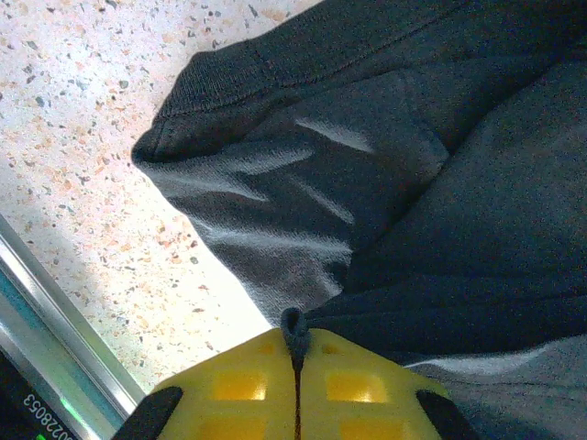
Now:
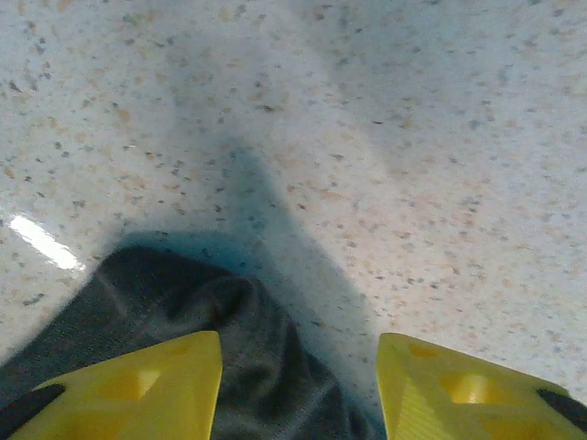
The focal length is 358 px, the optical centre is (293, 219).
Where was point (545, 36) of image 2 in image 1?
out of view
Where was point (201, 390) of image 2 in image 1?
on the gripper
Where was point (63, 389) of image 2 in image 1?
on the gripper
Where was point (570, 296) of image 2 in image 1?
out of view
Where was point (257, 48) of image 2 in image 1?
out of view
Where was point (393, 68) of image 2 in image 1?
out of view
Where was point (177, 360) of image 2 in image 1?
on the gripper
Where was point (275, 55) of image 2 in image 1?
out of view
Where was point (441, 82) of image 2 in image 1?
out of view
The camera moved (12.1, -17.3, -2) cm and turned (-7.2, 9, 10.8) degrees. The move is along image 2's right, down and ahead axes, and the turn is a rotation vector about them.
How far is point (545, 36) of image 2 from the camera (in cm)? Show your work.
Match in image 1: out of view, so can't triangulate
Estimated depth ≈ 12.6 cm
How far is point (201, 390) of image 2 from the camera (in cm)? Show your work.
Match in image 1: it moves with the camera, so can't triangulate
Estimated depth ≈ 8.0 cm
